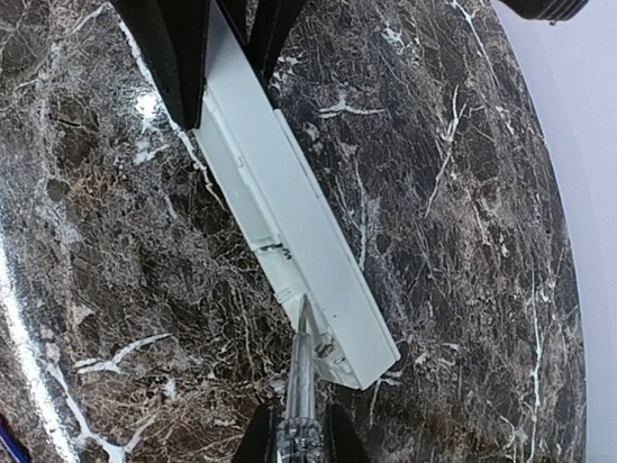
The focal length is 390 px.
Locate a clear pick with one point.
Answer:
[301, 386]

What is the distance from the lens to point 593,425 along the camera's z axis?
480mm

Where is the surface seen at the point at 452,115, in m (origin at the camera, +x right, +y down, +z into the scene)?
(0.156, -0.125, 0.385)

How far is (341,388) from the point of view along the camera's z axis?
294 mm

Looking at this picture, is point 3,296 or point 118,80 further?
point 118,80

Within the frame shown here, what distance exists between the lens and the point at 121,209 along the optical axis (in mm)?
241

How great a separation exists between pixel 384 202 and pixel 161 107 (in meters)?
0.200

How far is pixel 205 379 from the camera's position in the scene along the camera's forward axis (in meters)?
0.251

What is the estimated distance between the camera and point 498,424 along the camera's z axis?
0.371 meters

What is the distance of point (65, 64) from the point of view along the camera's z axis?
22.9cm

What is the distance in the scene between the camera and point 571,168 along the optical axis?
0.467 metres

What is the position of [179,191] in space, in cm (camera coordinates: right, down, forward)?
(-9.1, -2.8, 25.9)

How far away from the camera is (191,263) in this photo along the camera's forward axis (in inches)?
10.13

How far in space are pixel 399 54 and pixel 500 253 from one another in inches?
9.49

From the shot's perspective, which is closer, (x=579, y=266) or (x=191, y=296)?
(x=191, y=296)

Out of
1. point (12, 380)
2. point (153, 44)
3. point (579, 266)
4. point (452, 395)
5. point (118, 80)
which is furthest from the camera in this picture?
point (579, 266)

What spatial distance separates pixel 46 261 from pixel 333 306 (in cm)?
20.4

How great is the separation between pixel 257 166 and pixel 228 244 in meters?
0.161
